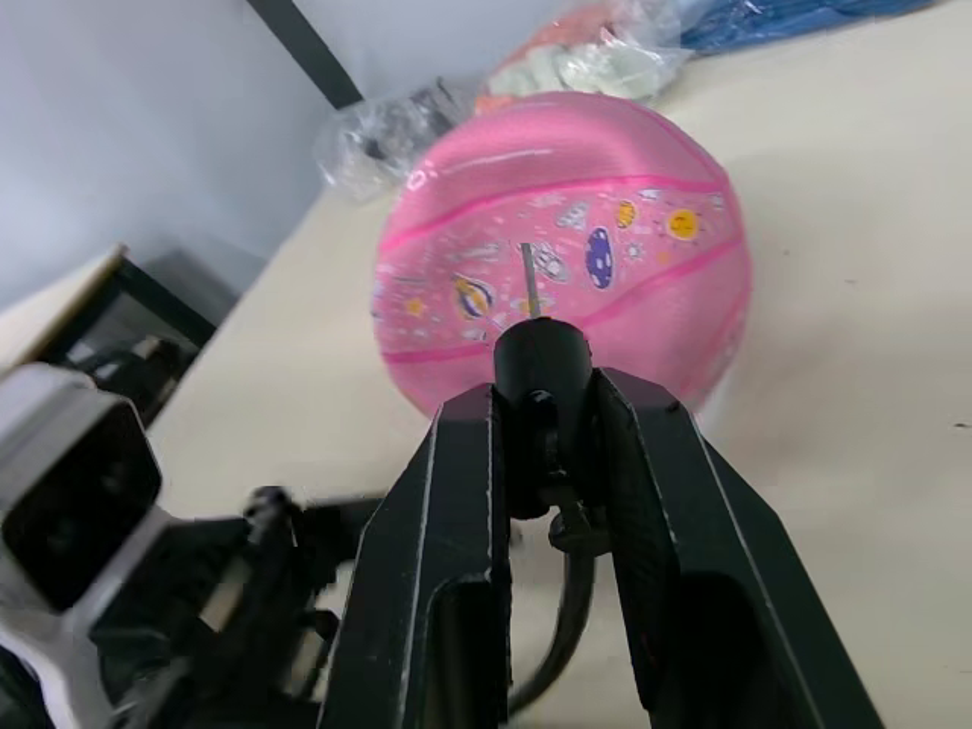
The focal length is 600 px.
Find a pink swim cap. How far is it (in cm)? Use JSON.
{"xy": [626, 211], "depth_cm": 21.7}
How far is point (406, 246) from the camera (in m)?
0.26
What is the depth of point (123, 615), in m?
0.15
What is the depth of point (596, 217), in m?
0.23
